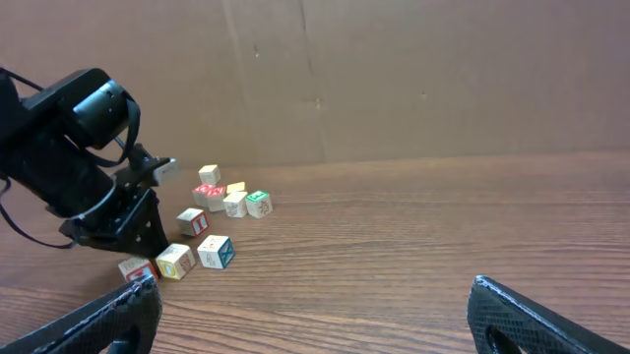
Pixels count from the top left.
How much do the fingers need to go left or right to get in line with the cube located at (191, 219) in mm?
=> left 179
Measured only along the gripper's pointing direction, how far away from the fingertips is the block located at (215, 250) in mm?
=> 245
Is the block located at (215, 250) leftward or rightward of the gripper?
=> left
From the camera, how far is the cube located at (191, 219) in mm?
=> 468
